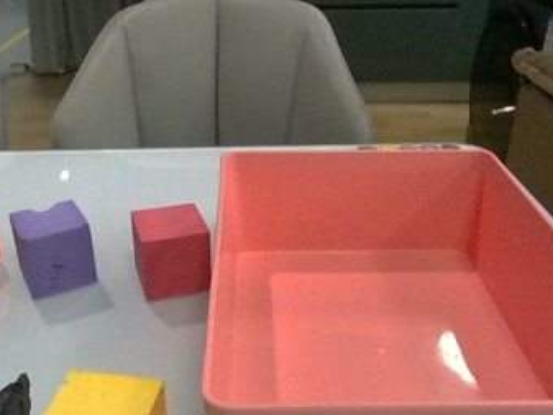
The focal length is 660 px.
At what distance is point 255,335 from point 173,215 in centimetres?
13.1

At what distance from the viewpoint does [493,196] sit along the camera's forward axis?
1.963 feet

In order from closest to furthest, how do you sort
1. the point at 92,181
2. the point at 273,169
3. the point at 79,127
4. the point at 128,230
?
the point at 273,169 < the point at 128,230 < the point at 92,181 < the point at 79,127

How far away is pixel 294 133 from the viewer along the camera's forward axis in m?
1.058

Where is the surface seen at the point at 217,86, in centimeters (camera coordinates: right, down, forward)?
(-9.6, -19.4, 105.7)

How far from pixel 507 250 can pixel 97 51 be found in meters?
0.681

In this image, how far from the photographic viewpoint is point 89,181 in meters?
0.786

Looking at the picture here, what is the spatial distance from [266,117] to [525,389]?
672 mm

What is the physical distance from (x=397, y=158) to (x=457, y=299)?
0.450ft

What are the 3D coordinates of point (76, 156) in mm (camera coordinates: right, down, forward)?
(-265, -67, 851)

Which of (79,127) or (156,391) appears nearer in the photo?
(156,391)

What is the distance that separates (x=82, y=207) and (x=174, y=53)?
0.399m

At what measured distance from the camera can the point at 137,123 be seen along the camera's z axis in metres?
1.047

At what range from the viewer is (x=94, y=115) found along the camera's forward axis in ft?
3.148

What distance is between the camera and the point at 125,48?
3.334 ft

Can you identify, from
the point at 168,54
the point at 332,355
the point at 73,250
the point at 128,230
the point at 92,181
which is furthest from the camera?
the point at 168,54

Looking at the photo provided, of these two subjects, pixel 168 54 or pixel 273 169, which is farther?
pixel 168 54

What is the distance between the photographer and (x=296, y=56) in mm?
1040

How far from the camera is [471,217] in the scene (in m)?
0.636

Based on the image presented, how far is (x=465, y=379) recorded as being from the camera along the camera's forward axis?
489 millimetres

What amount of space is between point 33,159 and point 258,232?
0.375 m

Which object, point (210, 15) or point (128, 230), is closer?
point (128, 230)

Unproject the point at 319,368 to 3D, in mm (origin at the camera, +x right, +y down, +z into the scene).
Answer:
(32, 122, 494)
